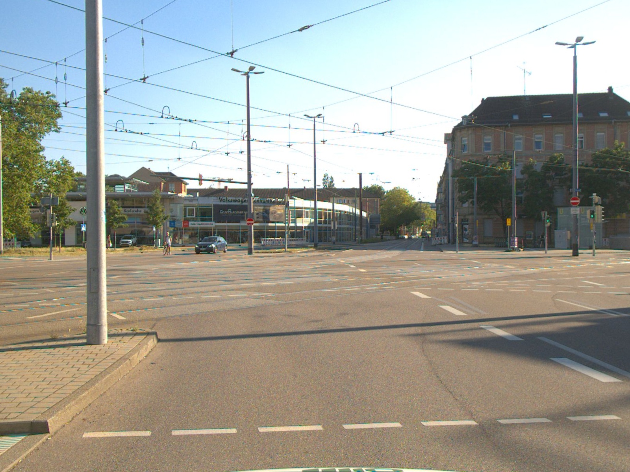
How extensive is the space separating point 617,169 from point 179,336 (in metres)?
73.2

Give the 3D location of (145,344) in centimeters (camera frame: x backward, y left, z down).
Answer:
(-839, 223, 136)

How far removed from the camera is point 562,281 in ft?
69.6

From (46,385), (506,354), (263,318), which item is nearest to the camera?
(46,385)

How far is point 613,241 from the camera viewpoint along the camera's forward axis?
66.9 meters

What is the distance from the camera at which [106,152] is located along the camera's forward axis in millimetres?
8373

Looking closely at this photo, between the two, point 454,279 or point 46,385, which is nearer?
point 46,385

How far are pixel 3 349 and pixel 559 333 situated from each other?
8.49 meters

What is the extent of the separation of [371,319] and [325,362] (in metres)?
4.11

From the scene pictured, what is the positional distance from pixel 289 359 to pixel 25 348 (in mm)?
3339

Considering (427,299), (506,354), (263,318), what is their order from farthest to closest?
(427,299)
(263,318)
(506,354)

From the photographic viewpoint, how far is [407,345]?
9.42 metres

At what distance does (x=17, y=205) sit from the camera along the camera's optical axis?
2511 inches

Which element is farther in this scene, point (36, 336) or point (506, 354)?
point (36, 336)

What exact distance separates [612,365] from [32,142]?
6992 cm

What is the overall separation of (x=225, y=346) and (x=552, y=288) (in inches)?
518

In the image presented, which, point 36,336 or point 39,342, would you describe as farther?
point 36,336

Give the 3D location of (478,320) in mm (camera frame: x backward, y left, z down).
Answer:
(-12204, -3149, 1554)

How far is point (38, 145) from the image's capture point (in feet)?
234

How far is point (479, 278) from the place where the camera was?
72.8 ft

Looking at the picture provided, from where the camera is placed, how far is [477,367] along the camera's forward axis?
7901mm

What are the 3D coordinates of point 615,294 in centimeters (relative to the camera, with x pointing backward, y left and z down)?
(-1755, -832, 154)

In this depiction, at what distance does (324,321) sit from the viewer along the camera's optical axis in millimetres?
11612
